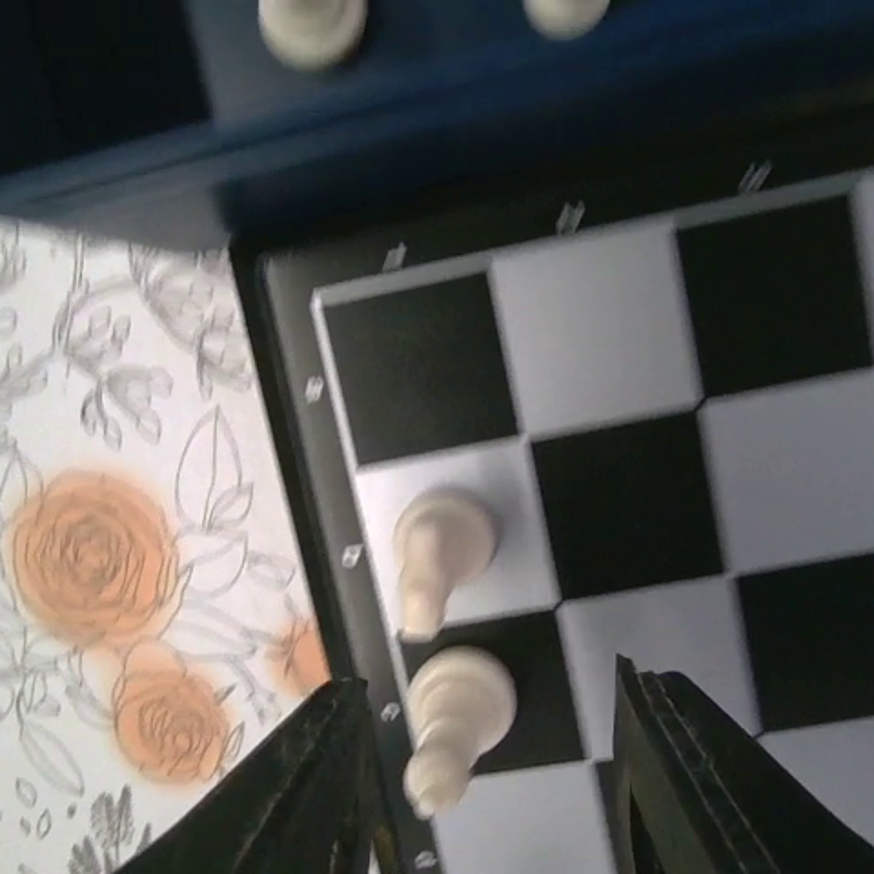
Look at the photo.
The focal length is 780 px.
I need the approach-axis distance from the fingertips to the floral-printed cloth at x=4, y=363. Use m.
0.082 m
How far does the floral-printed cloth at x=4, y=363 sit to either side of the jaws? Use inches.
left by 4.3 in
